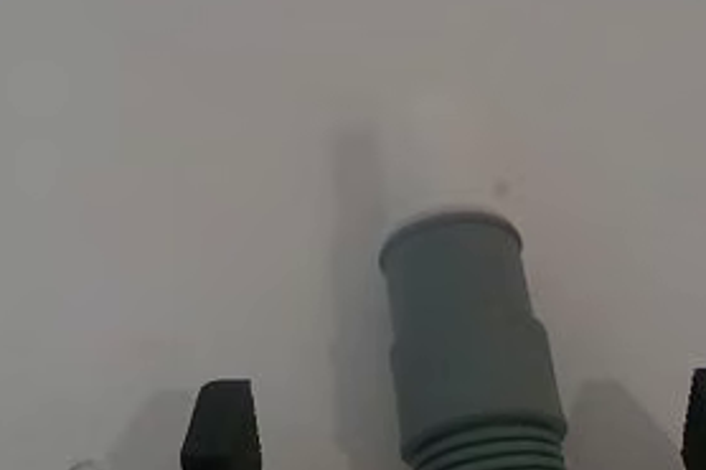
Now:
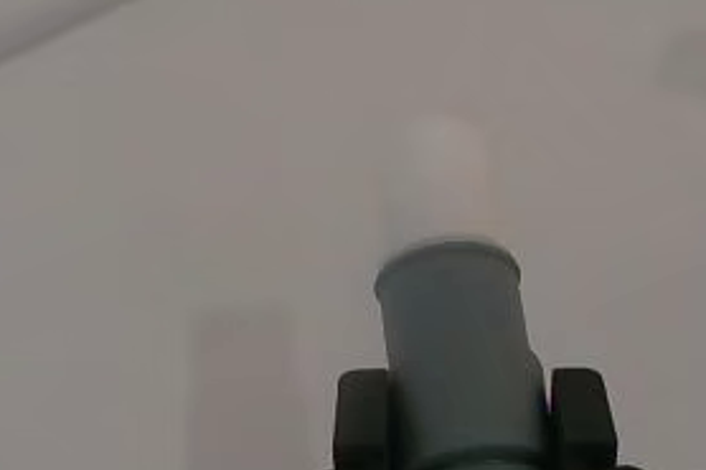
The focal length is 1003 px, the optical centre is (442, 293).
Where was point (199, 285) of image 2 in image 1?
out of view
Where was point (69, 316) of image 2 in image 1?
out of view
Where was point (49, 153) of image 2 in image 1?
out of view
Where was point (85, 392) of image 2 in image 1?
out of view
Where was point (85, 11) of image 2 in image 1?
out of view
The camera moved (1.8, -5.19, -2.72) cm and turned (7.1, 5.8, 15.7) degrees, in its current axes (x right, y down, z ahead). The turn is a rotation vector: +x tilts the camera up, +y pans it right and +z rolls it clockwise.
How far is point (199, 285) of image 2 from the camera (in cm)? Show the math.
In image 1: out of view, so can't triangulate
Depth: about 26.1 cm
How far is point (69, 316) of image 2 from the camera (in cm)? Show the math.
In image 1: out of view, so can't triangulate
Depth: about 25.3 cm
